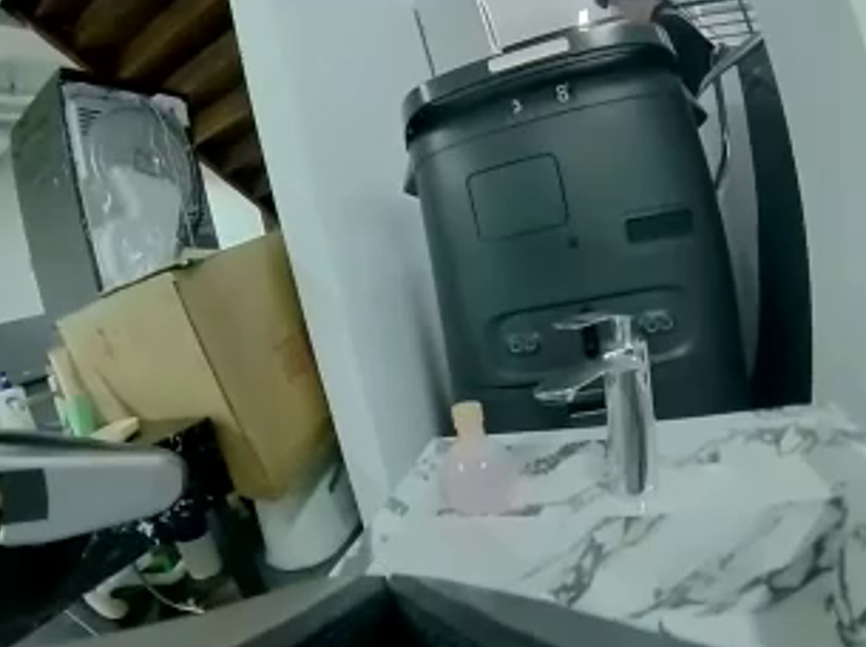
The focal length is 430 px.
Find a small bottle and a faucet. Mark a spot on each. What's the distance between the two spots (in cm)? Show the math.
Small bottle: at (478, 475), depth: about 41.4 cm
Faucet: at (623, 358), depth: about 33.0 cm
Offset across the image: about 15.6 cm
Depth offset = 41.4 - 33.0 = 8.4 cm
Total distance = sqrt(offset across the image^2 + depth offset^2) = sqrt(15.6^2 + 8.4^2) = 17.7 cm
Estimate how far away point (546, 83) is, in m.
0.598
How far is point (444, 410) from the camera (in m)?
1.167
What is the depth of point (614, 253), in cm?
63.9
